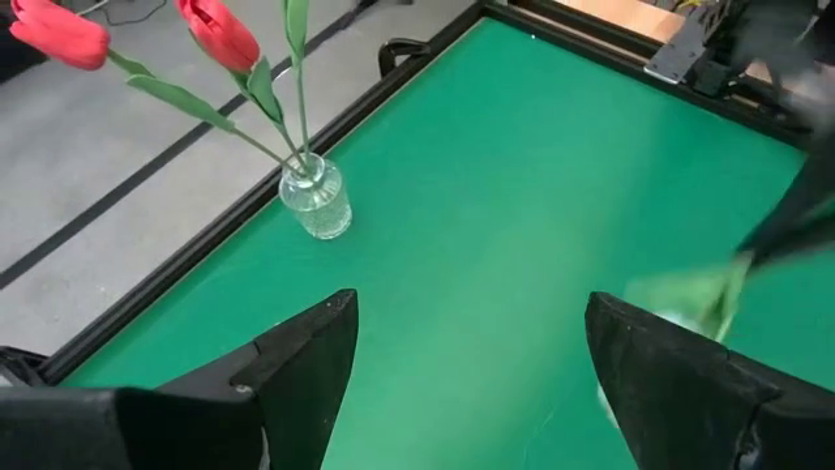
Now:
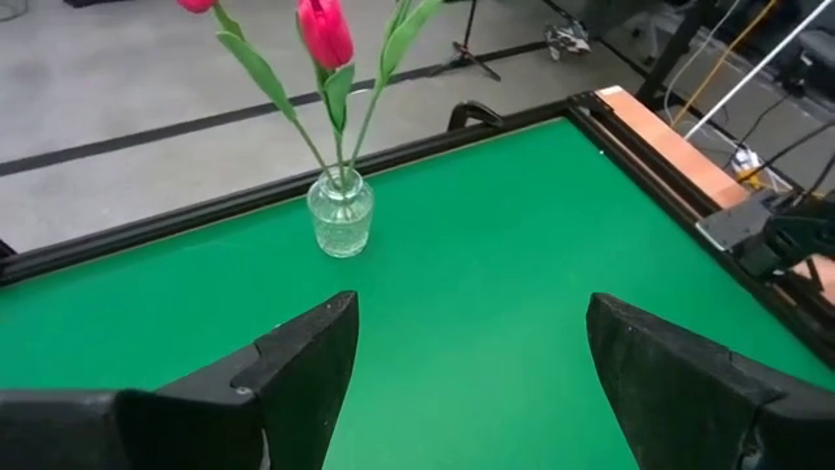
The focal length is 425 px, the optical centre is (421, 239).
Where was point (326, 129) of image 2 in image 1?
[268, 126]
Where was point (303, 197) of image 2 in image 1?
[278, 197]
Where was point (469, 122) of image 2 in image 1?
[397, 60]
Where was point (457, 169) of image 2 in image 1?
[405, 110]
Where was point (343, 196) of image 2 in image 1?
[312, 181]
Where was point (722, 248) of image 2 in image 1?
[675, 82]
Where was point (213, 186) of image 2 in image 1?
[189, 223]
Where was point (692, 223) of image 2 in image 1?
[640, 70]
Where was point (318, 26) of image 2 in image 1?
[216, 36]
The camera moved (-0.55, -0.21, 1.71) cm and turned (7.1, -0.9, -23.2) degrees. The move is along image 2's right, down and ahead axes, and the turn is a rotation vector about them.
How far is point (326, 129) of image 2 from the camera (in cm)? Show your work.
Same point in image 1: (268, 126)
Lens distortion: small
With the camera's turn undone = (268, 126) rotated by (-7.1, 0.9, 23.2) degrees = (325, 132)
Disparity in y = 132 - 129 = 3 px, too small to triangulate
Depth ≈ 184.8 cm
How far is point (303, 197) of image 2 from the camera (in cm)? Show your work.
Same point in image 1: (278, 197)
Lens distortion: small
With the camera's turn undone = (278, 197) rotated by (-7.1, 0.9, 23.2) degrees = (304, 198)
Disparity in x = 304 - 303 = 1 px, too small to triangulate
Depth ≈ 55.4 cm
